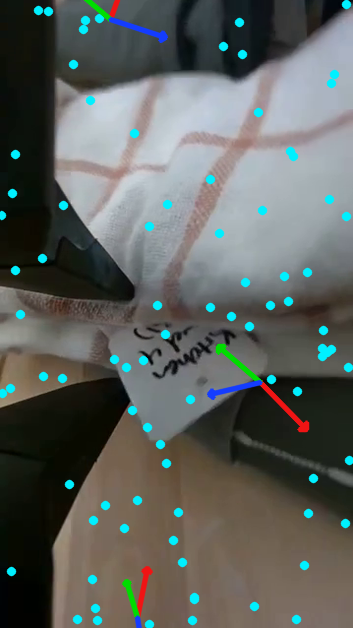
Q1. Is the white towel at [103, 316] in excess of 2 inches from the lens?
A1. yes

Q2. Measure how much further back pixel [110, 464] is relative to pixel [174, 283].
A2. Pixel [110, 464] is 1.0 inches farther back.

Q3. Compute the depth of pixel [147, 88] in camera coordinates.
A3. It's about 5.7 inches away.

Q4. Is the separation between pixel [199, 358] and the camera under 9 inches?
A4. yes

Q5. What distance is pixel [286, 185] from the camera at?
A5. It's 3.9 inches away.

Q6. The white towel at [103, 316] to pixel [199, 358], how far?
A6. About 1.4 inches, straight-line.

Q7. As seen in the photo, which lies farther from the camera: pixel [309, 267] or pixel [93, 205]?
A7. Pixel [93, 205] is further away.

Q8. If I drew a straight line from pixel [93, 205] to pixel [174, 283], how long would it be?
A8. About 2.3 inches, straight-line.

